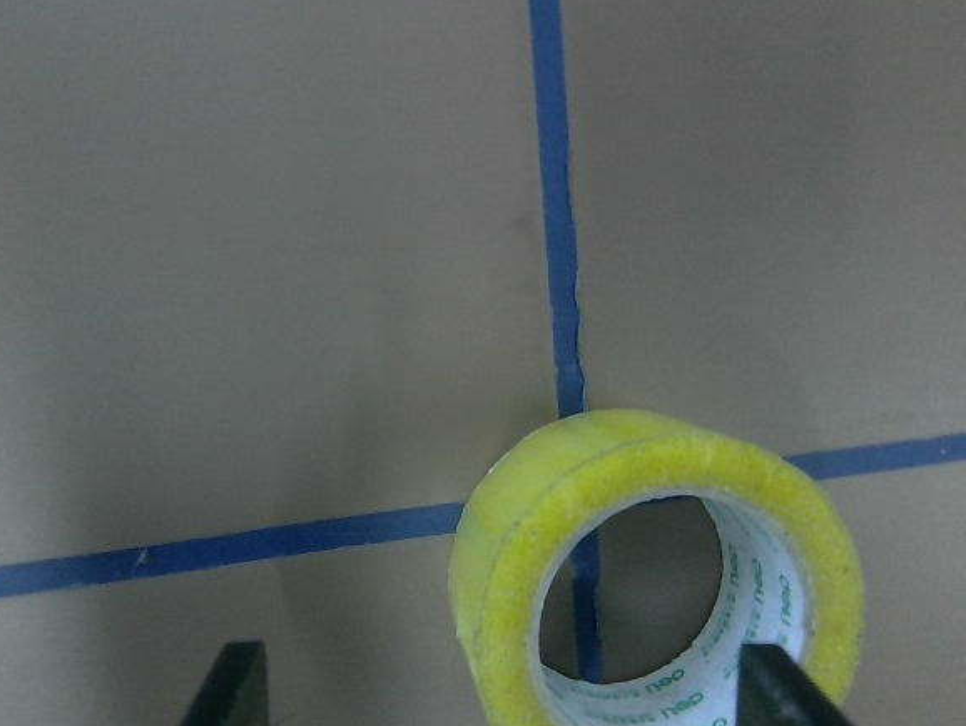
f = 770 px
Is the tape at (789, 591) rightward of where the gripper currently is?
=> Yes.
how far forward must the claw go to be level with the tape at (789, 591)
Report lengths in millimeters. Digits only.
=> 54
